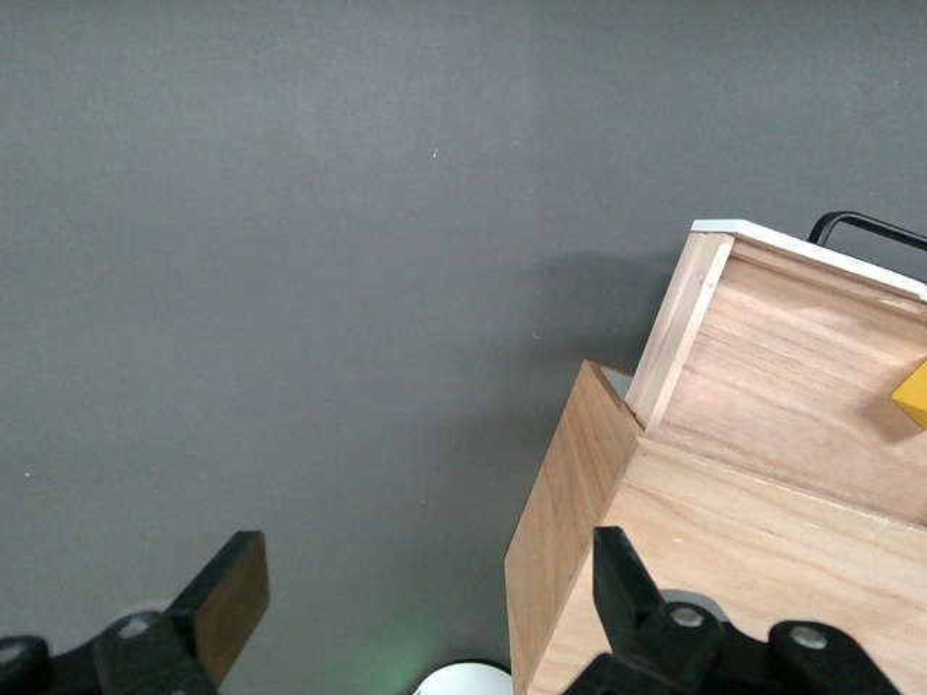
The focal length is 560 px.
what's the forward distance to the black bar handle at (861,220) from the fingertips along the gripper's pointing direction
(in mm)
253

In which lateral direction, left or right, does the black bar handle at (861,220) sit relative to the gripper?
right

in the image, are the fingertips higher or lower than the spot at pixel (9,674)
higher

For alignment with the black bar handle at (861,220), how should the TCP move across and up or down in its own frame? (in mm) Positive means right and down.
295, -137

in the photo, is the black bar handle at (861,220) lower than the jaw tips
no

